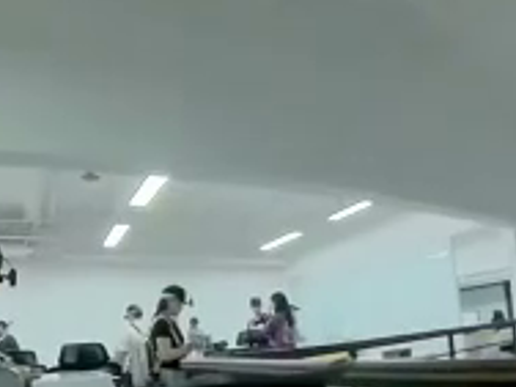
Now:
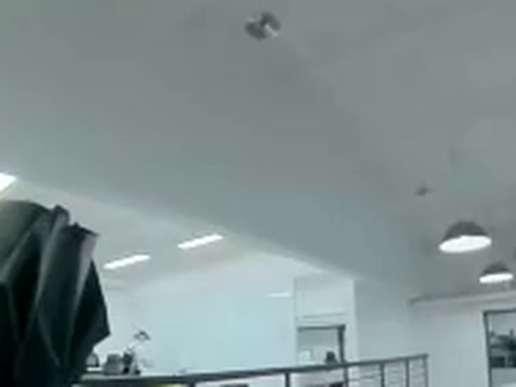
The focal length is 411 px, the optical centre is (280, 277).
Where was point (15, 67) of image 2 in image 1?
[141, 77]
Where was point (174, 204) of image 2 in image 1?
[315, 177]
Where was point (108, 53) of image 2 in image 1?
[224, 45]
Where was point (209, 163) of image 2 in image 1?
[344, 130]
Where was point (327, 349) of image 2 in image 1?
[494, 308]
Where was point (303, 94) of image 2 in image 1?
[427, 42]
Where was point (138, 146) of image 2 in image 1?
[271, 127]
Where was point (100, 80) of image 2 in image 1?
[222, 72]
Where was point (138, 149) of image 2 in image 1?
[271, 130]
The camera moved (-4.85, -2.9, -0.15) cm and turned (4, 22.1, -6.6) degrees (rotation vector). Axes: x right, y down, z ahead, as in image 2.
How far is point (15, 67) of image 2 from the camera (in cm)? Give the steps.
In image 1: (141, 77)
Lens distortion: too large to triangulate
Estimated depth ≈ 193.9 cm
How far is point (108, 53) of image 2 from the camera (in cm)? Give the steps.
In image 1: (224, 45)
Lens distortion: too large to triangulate
Estimated depth ≈ 241.7 cm
